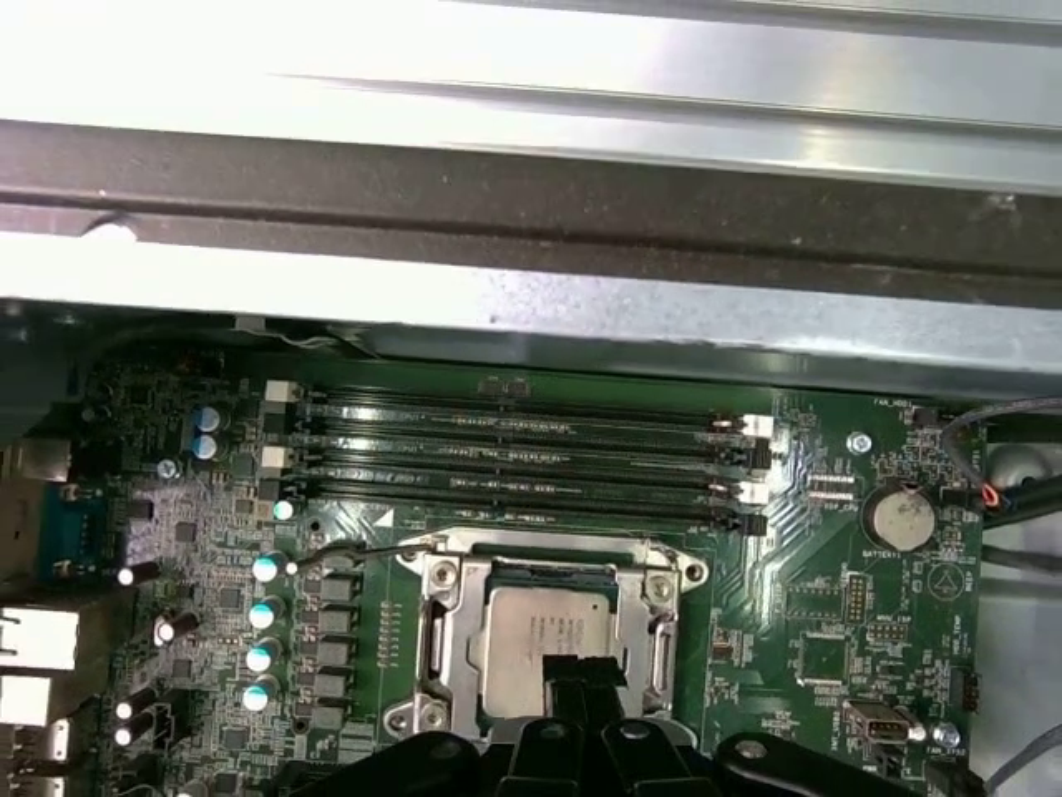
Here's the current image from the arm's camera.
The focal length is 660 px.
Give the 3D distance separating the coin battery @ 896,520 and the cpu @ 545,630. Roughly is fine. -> Looks like 119 millimeters.
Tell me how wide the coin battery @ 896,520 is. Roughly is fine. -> Around 23 millimeters, I'd say.
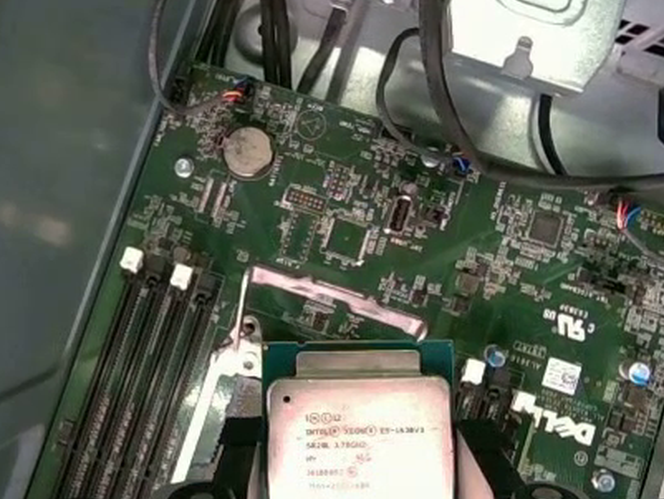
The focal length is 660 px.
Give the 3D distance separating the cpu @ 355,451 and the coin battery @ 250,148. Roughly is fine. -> Looks like 140 millimeters.
